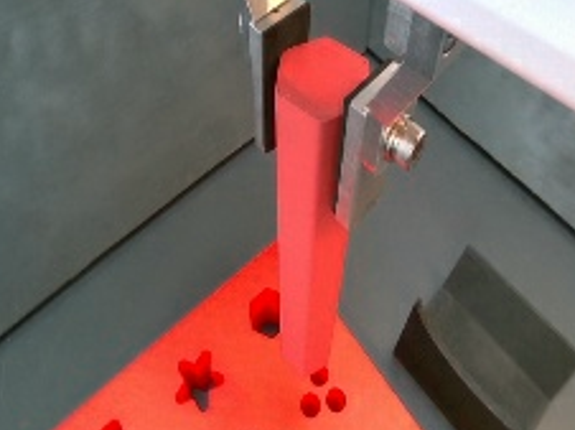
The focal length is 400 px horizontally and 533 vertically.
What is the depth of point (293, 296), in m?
0.197
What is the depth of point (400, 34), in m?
0.110
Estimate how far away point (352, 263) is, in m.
0.416
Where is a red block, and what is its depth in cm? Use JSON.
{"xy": [314, 80], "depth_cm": 13.2}
